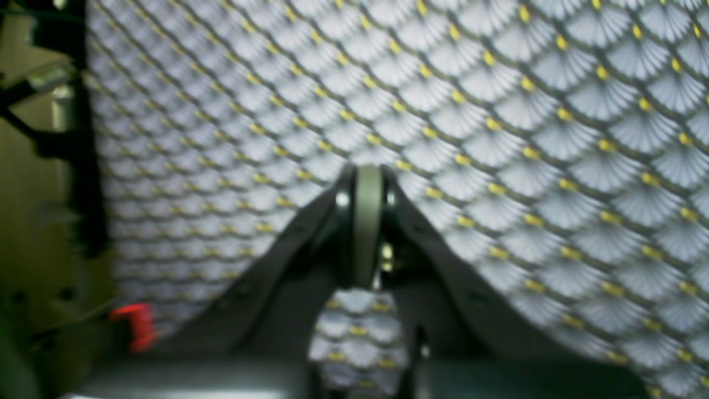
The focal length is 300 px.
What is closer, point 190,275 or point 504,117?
point 504,117

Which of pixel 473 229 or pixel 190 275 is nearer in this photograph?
pixel 473 229

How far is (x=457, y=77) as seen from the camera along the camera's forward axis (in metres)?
0.200

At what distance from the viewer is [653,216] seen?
0.536 feet

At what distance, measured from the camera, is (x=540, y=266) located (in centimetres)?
18.4

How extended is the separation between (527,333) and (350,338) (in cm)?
20.2

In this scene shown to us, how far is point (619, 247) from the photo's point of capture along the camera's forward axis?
0.555ft

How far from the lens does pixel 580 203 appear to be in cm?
17.7

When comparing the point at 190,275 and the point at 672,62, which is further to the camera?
the point at 190,275

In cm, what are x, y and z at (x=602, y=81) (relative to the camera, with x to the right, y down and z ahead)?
(14.0, -7.0, 17.2)

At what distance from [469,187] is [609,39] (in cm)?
11.3

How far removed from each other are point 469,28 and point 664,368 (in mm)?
229

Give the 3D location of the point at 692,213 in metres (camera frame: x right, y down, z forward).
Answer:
(0.177, 0.006, 0.157)

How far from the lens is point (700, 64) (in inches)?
6.13

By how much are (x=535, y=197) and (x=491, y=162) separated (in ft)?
0.111

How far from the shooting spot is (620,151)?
0.169 metres

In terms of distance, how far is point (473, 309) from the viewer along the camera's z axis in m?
0.059

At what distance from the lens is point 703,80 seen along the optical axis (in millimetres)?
155

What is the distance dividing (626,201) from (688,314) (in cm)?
6.7

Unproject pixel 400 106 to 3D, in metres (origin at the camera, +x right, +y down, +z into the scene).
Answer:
(0.029, -0.068, 0.214)

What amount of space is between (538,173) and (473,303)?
0.511 ft
